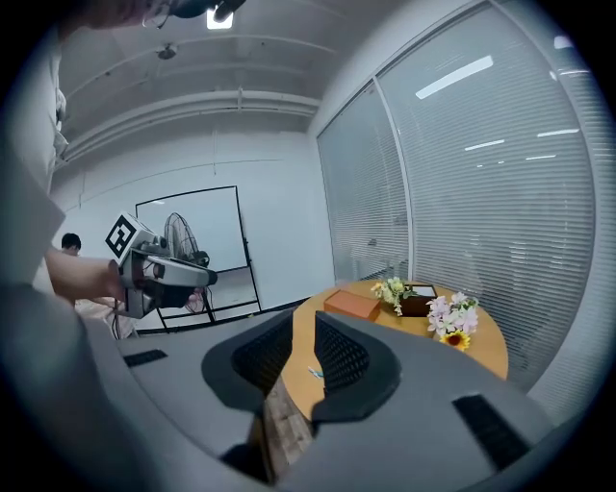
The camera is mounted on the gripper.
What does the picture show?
A fisheye view past a gripper's dark jaws shows a round wooden table with flowers and boxes in a white room with a whiteboard.
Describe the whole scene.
A gripper with dark textured jaws points toward a round wooden table holding artificial-looking flowers, an orange-brown box and a dark box. On the left, someone's arm is next to another device with a black-and-white square marker, and a person with dark hair is visible farther back. A whiteboard stands by the far wall, and large glass panels with blinds line the right side.
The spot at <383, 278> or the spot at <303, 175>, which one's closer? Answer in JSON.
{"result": "spot at <383, 278>"}
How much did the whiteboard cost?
The photo can't tell.
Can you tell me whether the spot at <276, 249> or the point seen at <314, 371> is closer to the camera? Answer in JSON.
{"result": "point seen at <314, 371>"}
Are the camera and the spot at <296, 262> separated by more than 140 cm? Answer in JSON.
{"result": true}
